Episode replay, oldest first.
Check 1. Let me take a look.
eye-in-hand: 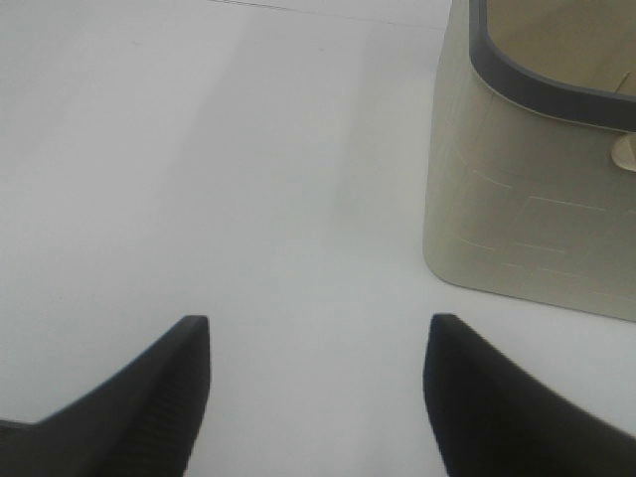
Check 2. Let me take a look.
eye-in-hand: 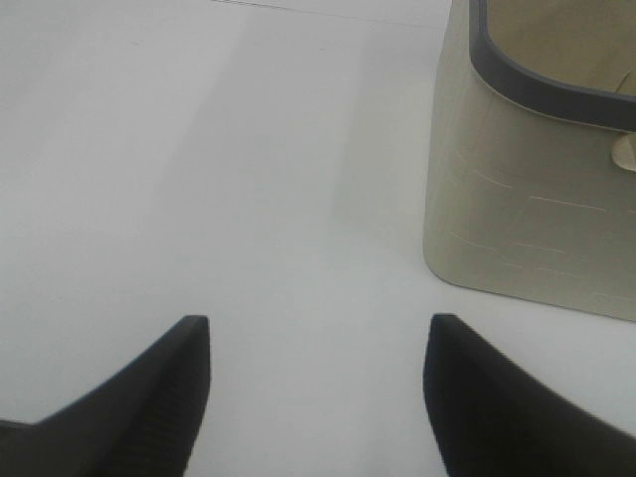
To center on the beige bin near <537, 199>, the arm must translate right.
